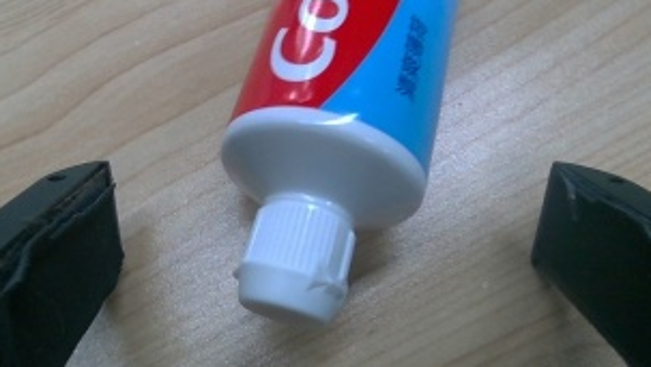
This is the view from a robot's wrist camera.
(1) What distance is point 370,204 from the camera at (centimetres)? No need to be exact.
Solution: It's 8 centimetres away.
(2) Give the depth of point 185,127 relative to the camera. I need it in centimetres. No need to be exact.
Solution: The camera is 11 centimetres from point 185,127.
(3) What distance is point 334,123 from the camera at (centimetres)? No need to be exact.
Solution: Close to 7 centimetres.
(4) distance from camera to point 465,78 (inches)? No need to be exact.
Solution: Roughly 5 inches from the viewpoint.
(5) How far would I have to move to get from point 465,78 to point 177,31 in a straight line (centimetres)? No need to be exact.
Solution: They're about 8 centimetres apart.
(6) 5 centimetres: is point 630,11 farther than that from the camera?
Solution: yes
